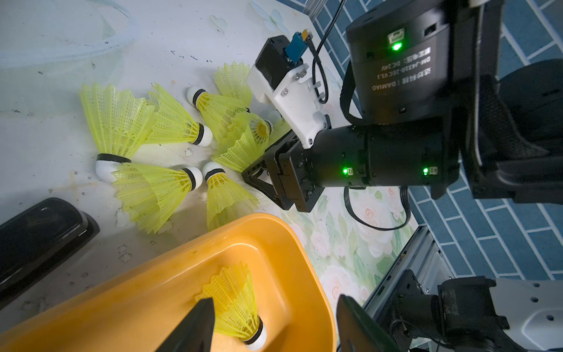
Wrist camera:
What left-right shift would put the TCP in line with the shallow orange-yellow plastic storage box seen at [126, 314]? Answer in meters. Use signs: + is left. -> 0.129
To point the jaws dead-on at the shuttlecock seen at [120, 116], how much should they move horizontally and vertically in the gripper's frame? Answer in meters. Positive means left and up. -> [0.142, 0.062]
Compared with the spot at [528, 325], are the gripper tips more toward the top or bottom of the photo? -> top
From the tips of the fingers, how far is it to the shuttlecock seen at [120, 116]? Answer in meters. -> 0.200
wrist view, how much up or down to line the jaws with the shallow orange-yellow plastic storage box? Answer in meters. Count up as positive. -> -0.080
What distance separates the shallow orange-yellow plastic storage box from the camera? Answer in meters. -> 0.170
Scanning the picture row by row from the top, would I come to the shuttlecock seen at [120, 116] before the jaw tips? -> yes
